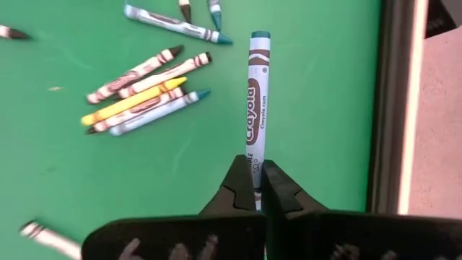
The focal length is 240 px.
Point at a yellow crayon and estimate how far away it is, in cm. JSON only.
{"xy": [118, 107], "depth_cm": 19.5}
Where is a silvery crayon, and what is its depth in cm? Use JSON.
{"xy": [260, 40], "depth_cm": 9.8}
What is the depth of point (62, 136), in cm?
19.6
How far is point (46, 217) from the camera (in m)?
0.19
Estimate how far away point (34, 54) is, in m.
0.19
